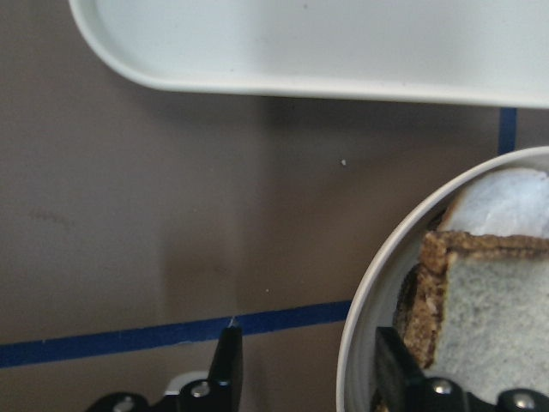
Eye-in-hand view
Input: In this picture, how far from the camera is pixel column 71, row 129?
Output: The depth is 0.15 m.
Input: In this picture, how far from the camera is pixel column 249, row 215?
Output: The depth is 0.17 m.
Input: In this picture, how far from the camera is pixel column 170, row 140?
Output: The depth is 0.16 m.
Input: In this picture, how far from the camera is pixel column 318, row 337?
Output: The depth is 0.19 m.
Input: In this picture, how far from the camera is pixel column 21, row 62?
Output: The depth is 0.14 m.
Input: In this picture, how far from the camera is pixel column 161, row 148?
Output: The depth is 0.16 m.
